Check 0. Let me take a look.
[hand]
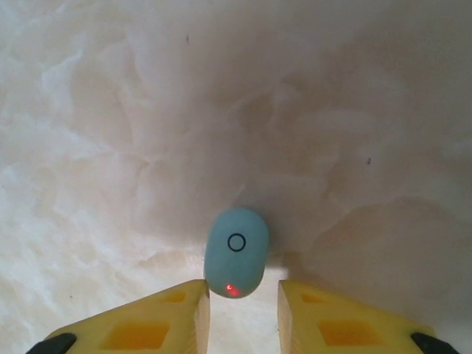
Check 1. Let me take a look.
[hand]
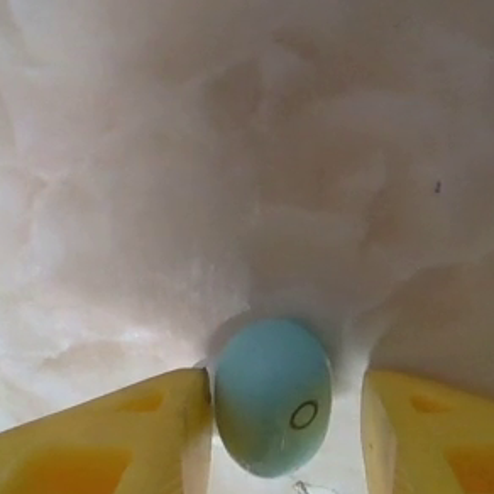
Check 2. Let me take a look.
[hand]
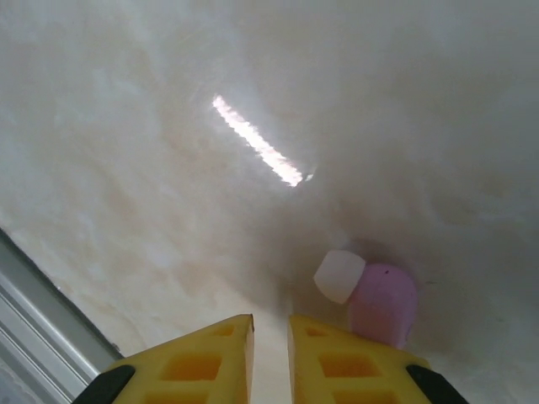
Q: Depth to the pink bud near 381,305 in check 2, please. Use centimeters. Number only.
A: 7.4
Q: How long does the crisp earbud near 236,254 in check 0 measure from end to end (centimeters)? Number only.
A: 2.2
